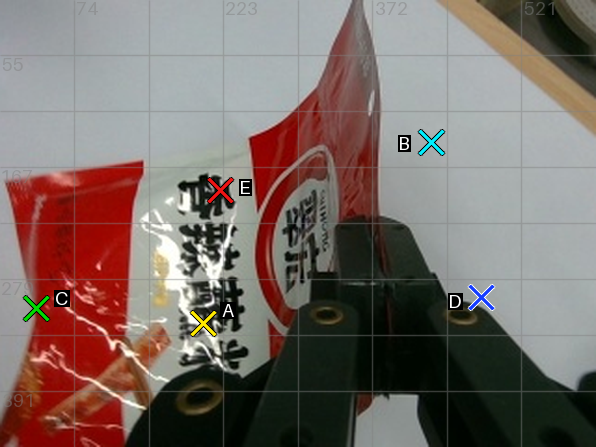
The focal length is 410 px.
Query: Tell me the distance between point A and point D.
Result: Around 16.2 centimeters.
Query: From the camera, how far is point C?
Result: The camera is 19.5 centimeters from point C.
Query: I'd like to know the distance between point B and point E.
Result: Roughly 15.9 centimeters in a straight line.
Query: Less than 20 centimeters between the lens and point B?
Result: No.
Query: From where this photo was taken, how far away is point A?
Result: Point A sits about 20.1 centimeters away.
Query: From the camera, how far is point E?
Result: I'd estimate 23.9 centimeters.
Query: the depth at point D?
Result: About 23.9 centimeters.
